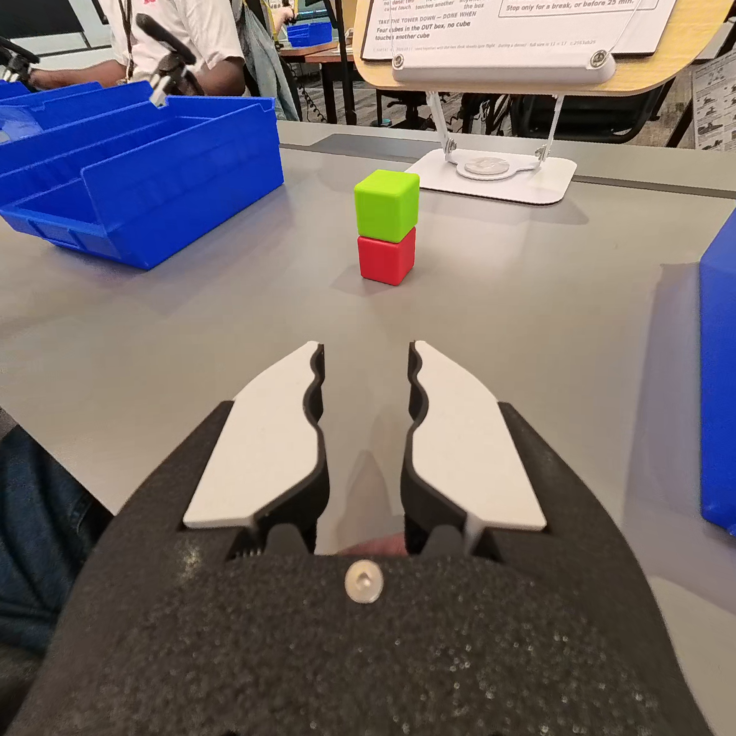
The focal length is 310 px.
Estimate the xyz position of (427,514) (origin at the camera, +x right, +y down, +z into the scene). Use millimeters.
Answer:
(14, 34, 71)

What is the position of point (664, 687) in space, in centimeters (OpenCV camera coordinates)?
(4.1, 4.4, 4.2)

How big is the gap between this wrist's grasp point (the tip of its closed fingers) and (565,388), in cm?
15.1

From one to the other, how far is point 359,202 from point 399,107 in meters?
4.184

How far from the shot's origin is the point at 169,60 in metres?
0.820

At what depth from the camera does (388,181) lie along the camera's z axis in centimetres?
24.8

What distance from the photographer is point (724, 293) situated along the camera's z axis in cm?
21.7

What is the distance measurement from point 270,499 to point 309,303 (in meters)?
0.243

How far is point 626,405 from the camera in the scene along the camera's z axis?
0.197 metres

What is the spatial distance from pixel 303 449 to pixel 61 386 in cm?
27.7

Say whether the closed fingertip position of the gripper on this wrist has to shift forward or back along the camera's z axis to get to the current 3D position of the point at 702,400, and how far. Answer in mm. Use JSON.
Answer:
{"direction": "forward", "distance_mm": 49}

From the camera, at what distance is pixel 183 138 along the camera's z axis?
326 millimetres

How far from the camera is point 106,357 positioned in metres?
0.259

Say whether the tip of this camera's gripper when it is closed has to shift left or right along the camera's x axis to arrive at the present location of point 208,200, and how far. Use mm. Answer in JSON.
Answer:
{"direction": "left", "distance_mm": 195}

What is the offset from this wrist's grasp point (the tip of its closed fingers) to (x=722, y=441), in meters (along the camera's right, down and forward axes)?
(0.183, 0.047, 0.015)

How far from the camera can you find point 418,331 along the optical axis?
10.05 inches

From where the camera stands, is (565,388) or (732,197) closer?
(565,388)

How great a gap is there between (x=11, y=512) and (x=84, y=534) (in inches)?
2.83

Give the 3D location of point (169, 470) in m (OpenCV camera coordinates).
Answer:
(-0.046, 0.024, 0.071)

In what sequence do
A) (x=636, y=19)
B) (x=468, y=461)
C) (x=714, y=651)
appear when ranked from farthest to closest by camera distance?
(x=636, y=19)
(x=714, y=651)
(x=468, y=461)

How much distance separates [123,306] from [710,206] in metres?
0.647

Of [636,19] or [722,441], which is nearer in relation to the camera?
[722,441]

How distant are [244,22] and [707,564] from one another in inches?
65.92

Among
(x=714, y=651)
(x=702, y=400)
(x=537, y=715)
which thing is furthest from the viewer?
(x=702, y=400)

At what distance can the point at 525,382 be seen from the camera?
21.4 centimetres

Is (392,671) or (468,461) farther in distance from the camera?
(468,461)

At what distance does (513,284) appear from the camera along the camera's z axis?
285 mm
